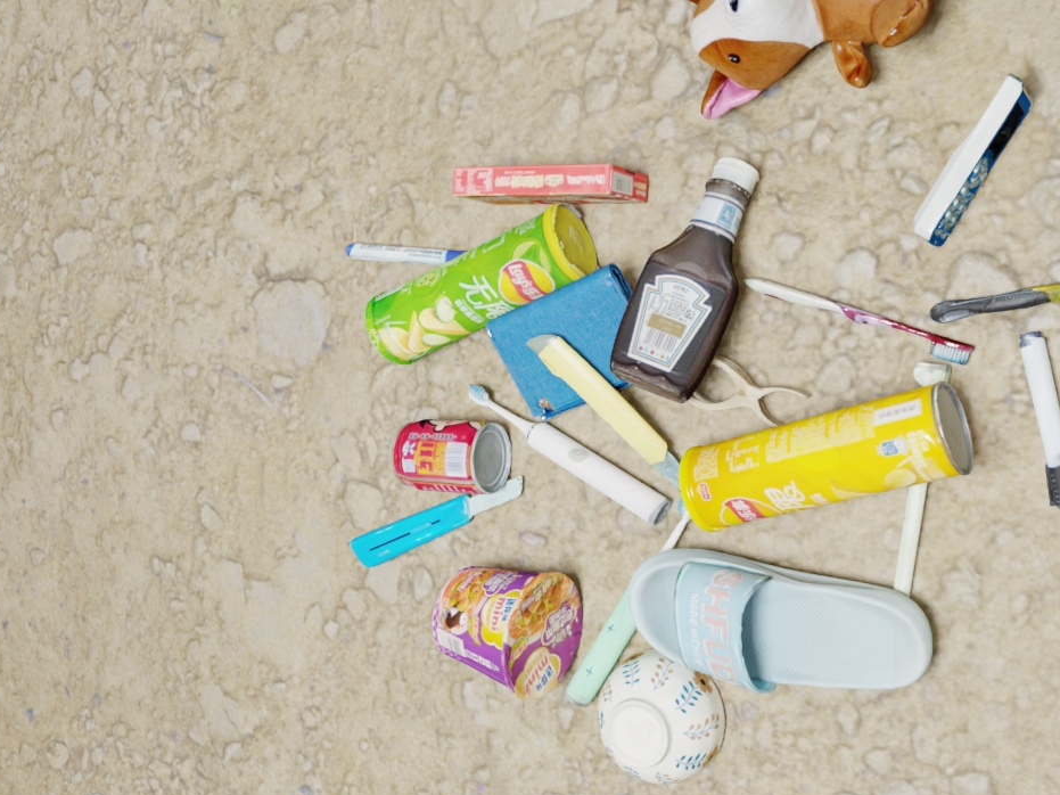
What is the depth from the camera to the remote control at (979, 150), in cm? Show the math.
Edge pixels: (1022, 82), (922, 239)
True size across the line of sight: about 13.5 cm
Size in the image = sqrt((1022 - 922)^2 + (239 - 82)^2) = 186 px
Focal length: about 1040 px
Distance from the camera = focal length * true size / size in the image = 1040 * 13.5 / 186 = 75.5 cm
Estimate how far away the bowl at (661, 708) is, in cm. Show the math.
Edge pixels: (654, 649), (654, 783)
True size across the line of sight: about 11.3 cm
Size in the image = 783 - 649 = 134 px
Distance from the camera = focal length * true size / size in the image = 1040 * 11.3 / 134 = 87.7 cm
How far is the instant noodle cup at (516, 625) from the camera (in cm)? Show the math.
Edge pixels: (432, 628), (582, 628)
True size across the line of sight: about 13.3 cm
Size in the image = 582 - 432 = 150 px
Distance from the camera = focal length * true size / size in the image = 1040 * 13.3 / 150 = 92.2 cm
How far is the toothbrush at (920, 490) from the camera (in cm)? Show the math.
Edge pixels: (932, 361), (910, 595)
True size across the line of sight: about 17.9 cm
Size in the image = sqrt((932 - 910)^2 + (595 - 361)^2) = 235 px
Distance from the camera = focal length * true size / size in the image = 1040 * 17.9 / 235 = 79.2 cm
